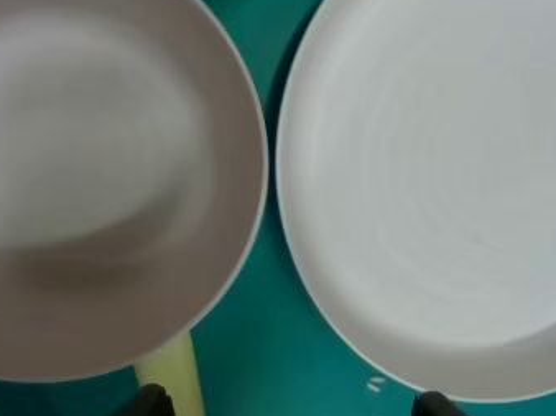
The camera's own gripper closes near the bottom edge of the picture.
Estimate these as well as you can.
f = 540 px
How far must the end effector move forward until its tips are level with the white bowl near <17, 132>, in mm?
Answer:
91 mm.
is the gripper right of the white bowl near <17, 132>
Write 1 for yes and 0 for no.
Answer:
1
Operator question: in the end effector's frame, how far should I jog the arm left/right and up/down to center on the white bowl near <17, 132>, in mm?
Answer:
Left by 87 mm, up by 24 mm.
